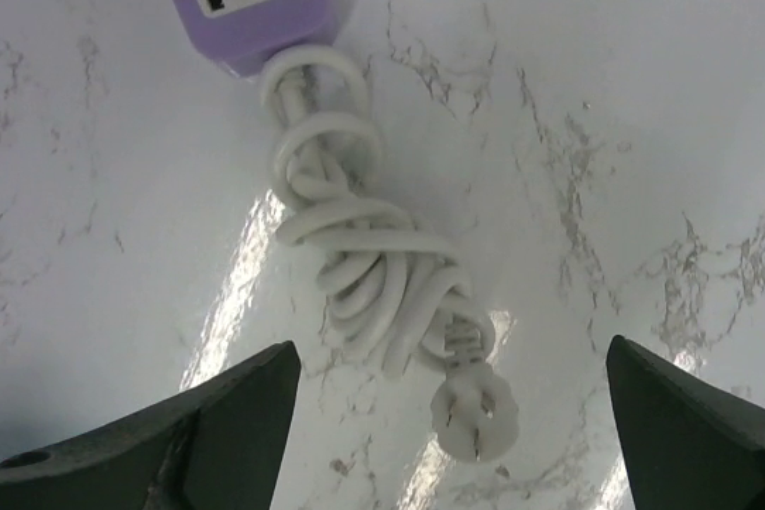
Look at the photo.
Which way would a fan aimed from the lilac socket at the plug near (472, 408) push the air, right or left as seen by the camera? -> right
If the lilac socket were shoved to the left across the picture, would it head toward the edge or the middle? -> the edge
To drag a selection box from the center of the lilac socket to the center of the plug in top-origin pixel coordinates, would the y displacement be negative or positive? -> positive
